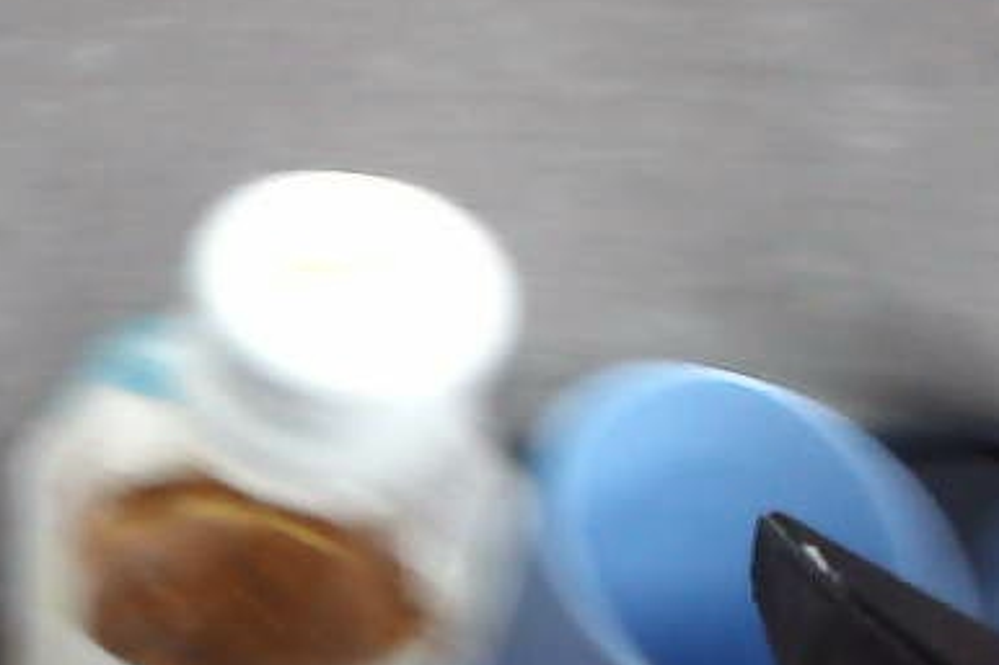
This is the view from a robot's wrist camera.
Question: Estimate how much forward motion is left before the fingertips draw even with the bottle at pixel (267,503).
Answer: About 6 millimetres.

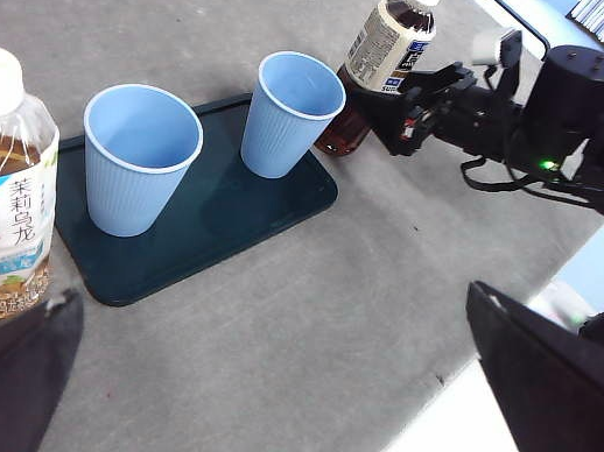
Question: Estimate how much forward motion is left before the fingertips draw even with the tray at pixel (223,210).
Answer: About 360 millimetres.

